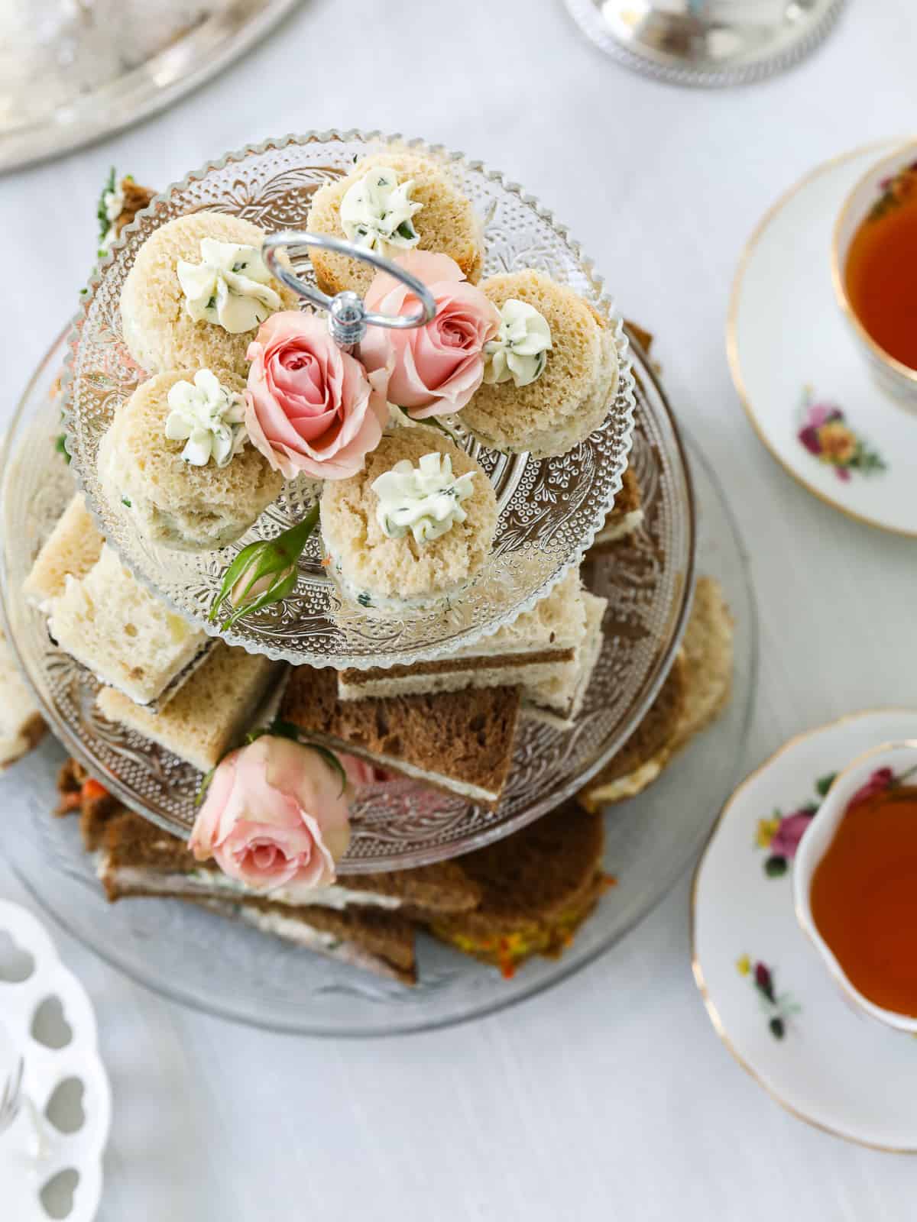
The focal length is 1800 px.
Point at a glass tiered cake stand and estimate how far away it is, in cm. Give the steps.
Position in the image: (315, 604)
Edge pixels: (28, 402), (670, 653)
Apparent size = √((670 - 28)² + (653 - 402)²) = 689 px
True size ≈ 21.4 cm
Depth = focal length · true size / apparent size = 1800 · 21.4 / 689 = 55.9 cm
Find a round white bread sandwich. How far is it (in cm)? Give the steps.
Position in the image: (547, 376)
Edge pixels: (535, 456), (549, 278)
Apparent size = √((549 - 535)² + (456 - 278)²) = 179 px
True size ≈ 4.9 cm
Depth = focal length · true size / apparent size = 1800 · 4.9 / 179 = 49.3 cm
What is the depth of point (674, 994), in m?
0.688
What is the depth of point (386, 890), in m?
0.647
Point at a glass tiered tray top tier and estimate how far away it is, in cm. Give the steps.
Position in the image: (519, 484)
Edge pixels: (127, 230), (543, 592)
Apparent size = √((543 - 127)² + (592 - 230)²) = 551 px
True size ≈ 16.2 cm
Depth = focal length · true size / apparent size = 1800 · 16.2 / 551 = 52.9 cm
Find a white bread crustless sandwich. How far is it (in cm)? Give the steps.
Position in the image: (489, 654)
Edge pixels: (340, 698), (584, 622)
Apparent size = √((584 - 340)² + (698 - 622)²) = 256 px
True size ≈ 8.0 cm
Depth = focal length · true size / apparent size = 1800 · 8.0 / 256 = 56.2 cm
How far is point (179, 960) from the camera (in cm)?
67.2
